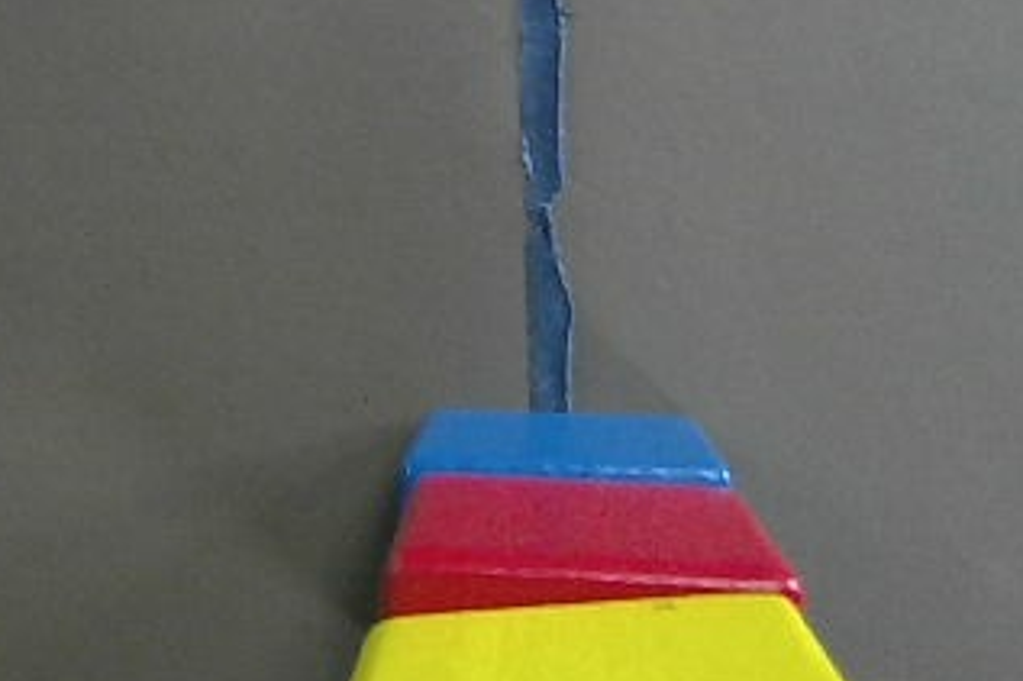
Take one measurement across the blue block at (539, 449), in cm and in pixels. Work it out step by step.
Actual size ~ 5.1 cm
Edges: (407, 455), (710, 443)
Size in pixels = sqrt((710 - 407)**2 + (455 - 443)**2) = 303 px
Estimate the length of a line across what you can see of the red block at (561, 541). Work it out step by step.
Actual size ~ 5.0 cm
Edges: (396, 545), (771, 536)
Size in pixels = sqrt((771 - 396)**2 + (545 - 536)**2) = 375 px
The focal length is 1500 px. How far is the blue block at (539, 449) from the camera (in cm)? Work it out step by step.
Depth = focal length * actual size / size in pixels = 1500 * 5.1 / 303 = 25.2 cm
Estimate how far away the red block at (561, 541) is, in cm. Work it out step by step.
Depth = focal length * actual size / size in pixels = 1500 * 5.0 / 375 = 20.0 cm
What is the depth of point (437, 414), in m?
0.274
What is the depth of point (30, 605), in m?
0.275
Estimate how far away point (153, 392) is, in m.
0.277
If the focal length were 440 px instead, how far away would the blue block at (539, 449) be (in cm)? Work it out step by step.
Depth = focal length * actual size / size in pixels = 440 * 5.1 / 303 = 7.4 cm
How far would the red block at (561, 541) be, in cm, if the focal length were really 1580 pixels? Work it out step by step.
Depth = focal length * actual size / size in pixels = 1580 * 5.0 / 375 = 21.1 cm
